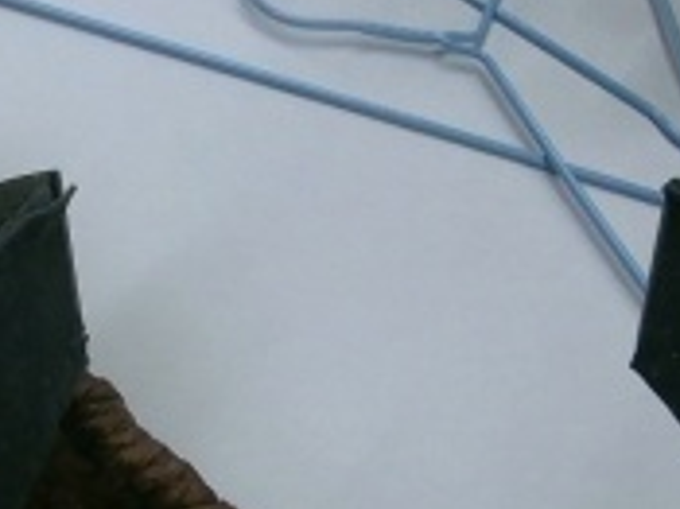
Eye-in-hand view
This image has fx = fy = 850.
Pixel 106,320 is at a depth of 247 millimeters.
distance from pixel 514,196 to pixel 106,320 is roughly 157 millimeters
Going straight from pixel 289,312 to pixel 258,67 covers 108 millimeters.
